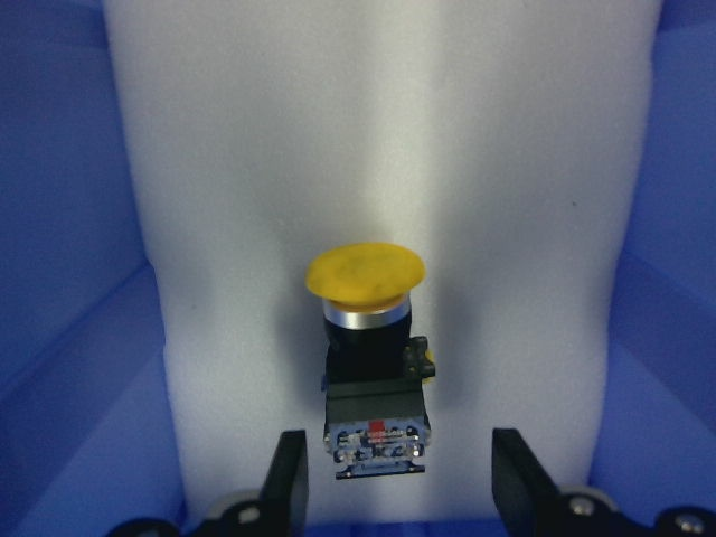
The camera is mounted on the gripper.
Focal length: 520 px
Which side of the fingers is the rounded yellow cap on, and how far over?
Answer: 1.1cm to the left
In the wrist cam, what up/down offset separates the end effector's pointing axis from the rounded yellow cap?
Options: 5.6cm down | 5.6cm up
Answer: 5.6cm up
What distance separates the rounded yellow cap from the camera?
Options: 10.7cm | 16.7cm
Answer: 16.7cm
